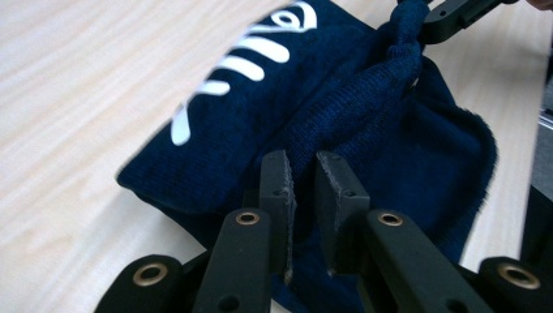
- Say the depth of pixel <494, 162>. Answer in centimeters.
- 19.9 centimeters.
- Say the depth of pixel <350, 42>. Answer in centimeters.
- 16.2 centimeters.
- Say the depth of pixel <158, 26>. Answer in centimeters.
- 24.9 centimeters.
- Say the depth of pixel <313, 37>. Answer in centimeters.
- 15.7 centimeters.
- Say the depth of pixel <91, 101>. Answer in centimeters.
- 20.6 centimeters.
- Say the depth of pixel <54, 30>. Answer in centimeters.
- 23.6 centimeters.
